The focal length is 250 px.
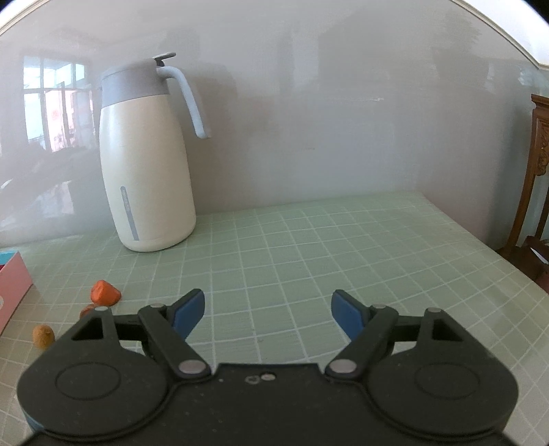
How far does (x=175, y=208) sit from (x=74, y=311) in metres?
0.191

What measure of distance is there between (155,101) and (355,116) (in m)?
0.340

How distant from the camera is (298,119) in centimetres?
40.8

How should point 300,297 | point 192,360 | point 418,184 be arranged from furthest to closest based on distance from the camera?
point 418,184 > point 300,297 > point 192,360

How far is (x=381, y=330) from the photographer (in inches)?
2.85

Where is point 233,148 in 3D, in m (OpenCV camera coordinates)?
(-0.059, -0.143, 0.413)

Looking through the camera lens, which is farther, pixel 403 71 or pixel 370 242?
pixel 403 71

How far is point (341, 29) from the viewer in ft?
1.107

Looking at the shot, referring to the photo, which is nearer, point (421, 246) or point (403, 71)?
point (421, 246)

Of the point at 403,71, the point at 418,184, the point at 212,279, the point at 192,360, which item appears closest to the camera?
the point at 192,360

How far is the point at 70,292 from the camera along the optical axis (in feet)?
0.832

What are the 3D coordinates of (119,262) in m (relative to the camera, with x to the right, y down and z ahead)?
(-0.209, 0.041, 0.315)

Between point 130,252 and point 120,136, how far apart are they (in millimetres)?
167

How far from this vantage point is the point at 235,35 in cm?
32.6

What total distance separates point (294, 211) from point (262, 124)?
0.512 feet

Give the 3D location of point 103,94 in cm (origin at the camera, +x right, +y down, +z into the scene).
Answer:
(-22.1, -18.7, 25.2)

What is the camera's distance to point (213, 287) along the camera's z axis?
0.878 ft

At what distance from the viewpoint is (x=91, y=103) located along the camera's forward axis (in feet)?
1.077

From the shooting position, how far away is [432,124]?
17.35 inches

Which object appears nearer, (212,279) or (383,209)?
(212,279)

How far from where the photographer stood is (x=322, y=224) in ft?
1.256

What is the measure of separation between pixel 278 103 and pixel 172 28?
0.764 feet

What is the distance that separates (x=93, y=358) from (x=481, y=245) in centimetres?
46.1
